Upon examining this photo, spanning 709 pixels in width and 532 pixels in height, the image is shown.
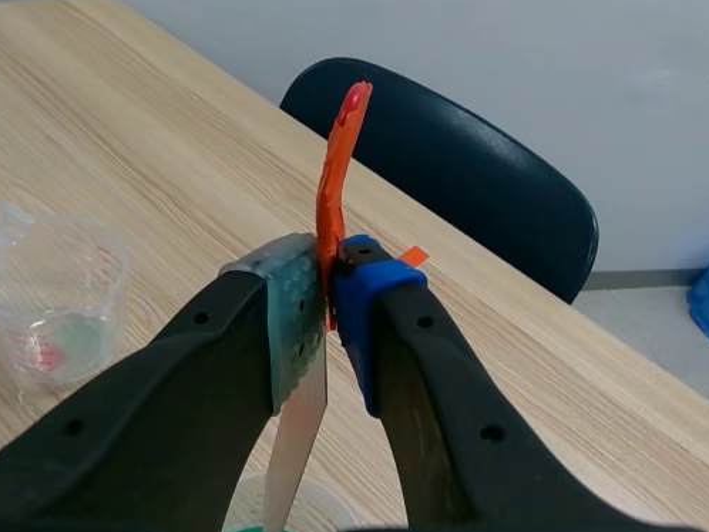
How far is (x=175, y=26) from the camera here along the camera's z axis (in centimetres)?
88.4

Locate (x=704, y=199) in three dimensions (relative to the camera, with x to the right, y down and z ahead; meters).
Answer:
(0.972, -0.183, 1.487)

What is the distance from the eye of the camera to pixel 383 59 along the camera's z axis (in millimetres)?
997

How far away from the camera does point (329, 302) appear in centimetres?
12.8

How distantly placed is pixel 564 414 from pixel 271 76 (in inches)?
30.06

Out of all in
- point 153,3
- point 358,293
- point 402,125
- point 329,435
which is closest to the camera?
point 358,293

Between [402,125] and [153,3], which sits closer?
[402,125]

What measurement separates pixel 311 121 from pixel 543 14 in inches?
22.38

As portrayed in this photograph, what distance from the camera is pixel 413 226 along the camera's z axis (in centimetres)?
59.7

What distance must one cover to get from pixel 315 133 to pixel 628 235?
1.19 m

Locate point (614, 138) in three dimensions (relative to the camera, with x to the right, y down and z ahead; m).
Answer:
(0.607, -0.297, 1.258)

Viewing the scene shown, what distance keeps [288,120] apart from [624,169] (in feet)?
3.25

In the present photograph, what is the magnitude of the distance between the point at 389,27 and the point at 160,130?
507 millimetres

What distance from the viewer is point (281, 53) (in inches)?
37.50

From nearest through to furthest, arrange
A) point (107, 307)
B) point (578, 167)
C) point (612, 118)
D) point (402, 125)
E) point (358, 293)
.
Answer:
point (358, 293) < point (107, 307) < point (402, 125) < point (612, 118) < point (578, 167)

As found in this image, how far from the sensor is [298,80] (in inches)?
27.90

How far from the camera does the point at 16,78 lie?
63.7cm

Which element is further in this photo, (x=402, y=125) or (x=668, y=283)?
(x=668, y=283)

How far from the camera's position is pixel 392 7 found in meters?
0.93

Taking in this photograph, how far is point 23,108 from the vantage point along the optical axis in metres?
0.60

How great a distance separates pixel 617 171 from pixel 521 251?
2.955 ft

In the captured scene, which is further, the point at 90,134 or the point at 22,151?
the point at 90,134

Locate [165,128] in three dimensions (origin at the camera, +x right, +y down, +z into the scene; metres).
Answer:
(-0.211, -0.155, 0.629)
